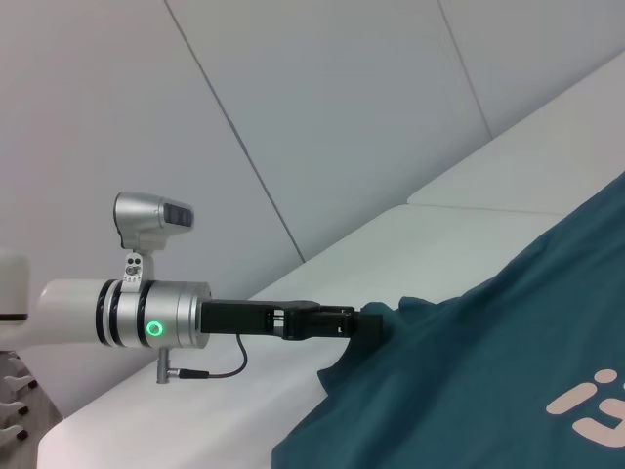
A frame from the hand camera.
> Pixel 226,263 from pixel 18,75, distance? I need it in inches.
That's roughly 14.2 in.
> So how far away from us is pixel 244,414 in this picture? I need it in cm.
I'd estimate 56.6 cm.
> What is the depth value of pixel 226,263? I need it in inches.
It's about 34.5 in away.
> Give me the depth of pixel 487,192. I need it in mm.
The camera is 776 mm from pixel 487,192.
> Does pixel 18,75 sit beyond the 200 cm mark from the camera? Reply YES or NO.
NO.
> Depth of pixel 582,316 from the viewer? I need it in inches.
Somewhere near 17.5 in.
